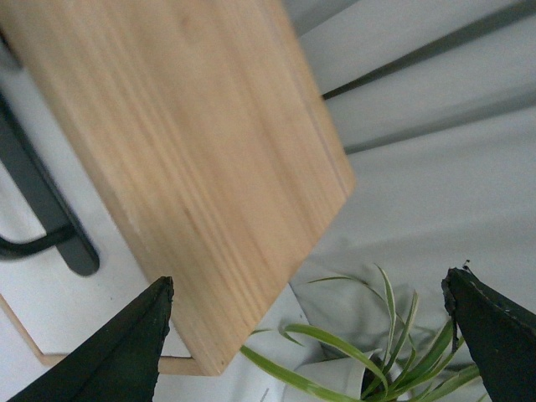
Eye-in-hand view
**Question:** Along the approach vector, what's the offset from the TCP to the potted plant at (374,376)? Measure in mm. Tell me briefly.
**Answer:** Close to 183 mm.

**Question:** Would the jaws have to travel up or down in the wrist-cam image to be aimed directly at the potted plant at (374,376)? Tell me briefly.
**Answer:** Looks like down.

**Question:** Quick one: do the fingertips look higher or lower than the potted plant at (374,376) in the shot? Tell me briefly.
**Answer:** In the shot, the fingertips appear higher than the potted plant at (374,376).

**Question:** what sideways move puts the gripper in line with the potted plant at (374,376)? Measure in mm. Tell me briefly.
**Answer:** Should be 128 mm to the right.

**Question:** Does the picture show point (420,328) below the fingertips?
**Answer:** Yes.

